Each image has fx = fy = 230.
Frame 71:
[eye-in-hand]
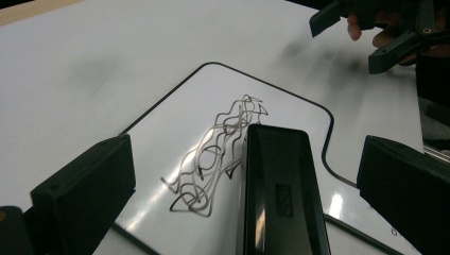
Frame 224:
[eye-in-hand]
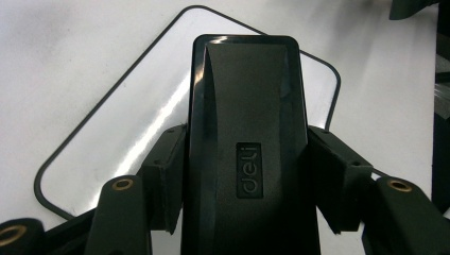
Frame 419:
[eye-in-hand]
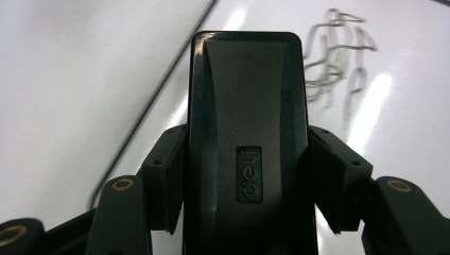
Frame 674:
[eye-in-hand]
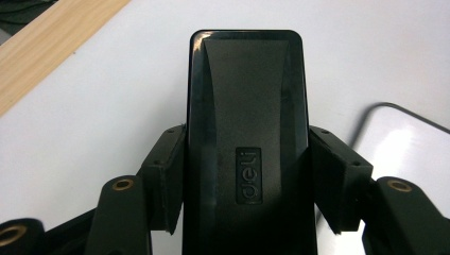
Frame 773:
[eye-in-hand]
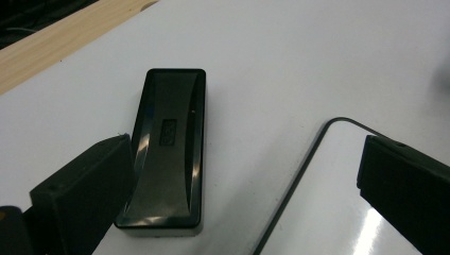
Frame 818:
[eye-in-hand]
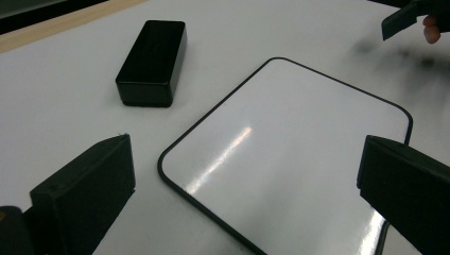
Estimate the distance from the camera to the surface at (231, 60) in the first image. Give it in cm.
29.8 cm, roughly.

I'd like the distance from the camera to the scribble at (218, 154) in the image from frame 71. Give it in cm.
19.2 cm from the camera.

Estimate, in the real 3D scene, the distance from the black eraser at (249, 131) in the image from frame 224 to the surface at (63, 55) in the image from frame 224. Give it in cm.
My estimate is 18.0 cm.

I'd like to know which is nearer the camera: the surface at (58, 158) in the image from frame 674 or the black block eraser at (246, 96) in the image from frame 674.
Looks like the black block eraser at (246, 96) in the image from frame 674.

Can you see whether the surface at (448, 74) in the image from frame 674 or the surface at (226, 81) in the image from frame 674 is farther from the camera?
The more distant is the surface at (448, 74) in the image from frame 674.

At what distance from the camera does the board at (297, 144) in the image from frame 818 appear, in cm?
Roughly 19.5 cm from the viewpoint.

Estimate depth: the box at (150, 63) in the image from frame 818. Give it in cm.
Looks like 22.4 cm.

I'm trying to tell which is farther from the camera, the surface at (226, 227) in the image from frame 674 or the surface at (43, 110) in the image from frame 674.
The surface at (43, 110) in the image from frame 674 is more distant.

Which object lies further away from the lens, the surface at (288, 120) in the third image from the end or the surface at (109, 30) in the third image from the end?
Looks like the surface at (109, 30) in the third image from the end.

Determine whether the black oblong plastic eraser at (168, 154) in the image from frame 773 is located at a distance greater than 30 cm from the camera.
no

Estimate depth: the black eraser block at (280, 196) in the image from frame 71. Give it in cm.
Depth: 14.2 cm.

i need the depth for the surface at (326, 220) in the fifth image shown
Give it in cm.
I'd say 15.3 cm.

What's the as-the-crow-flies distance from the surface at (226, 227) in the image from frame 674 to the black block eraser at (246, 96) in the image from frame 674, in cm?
I'd say 4.5 cm.

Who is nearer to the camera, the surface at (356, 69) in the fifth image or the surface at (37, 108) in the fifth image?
Should be the surface at (37, 108) in the fifth image.

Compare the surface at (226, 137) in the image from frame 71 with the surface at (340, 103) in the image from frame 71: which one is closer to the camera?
the surface at (226, 137) in the image from frame 71

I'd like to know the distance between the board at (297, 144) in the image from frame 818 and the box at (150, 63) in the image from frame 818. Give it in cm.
I get 15.7 cm.

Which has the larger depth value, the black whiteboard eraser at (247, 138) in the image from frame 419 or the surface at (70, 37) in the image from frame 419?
My answer is the surface at (70, 37) in the image from frame 419.

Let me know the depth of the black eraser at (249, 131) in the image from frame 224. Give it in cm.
Roughly 8.1 cm from the viewpoint.

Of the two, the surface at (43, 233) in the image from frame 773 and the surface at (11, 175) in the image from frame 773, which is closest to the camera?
Looks like the surface at (43, 233) in the image from frame 773.

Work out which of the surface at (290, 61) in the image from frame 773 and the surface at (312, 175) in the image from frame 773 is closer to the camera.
The surface at (312, 175) in the image from frame 773 is the nearer one.

